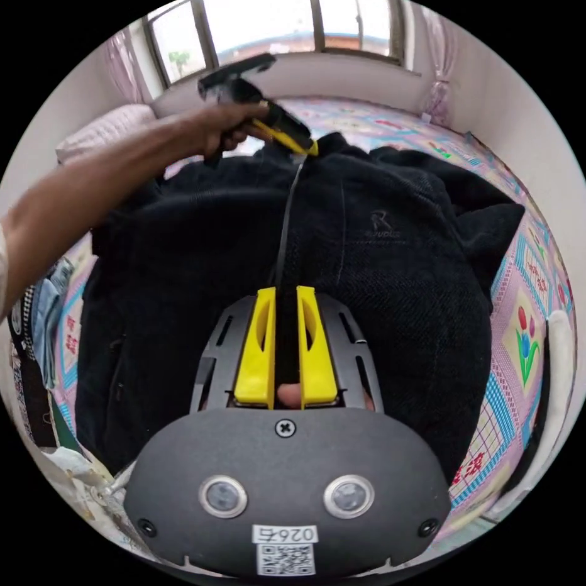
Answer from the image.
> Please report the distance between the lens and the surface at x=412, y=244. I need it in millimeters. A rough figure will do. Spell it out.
One hundred seventy-six millimetres.
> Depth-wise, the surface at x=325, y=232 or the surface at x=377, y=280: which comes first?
The surface at x=377, y=280.
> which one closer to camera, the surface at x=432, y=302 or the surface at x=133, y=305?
The surface at x=432, y=302.
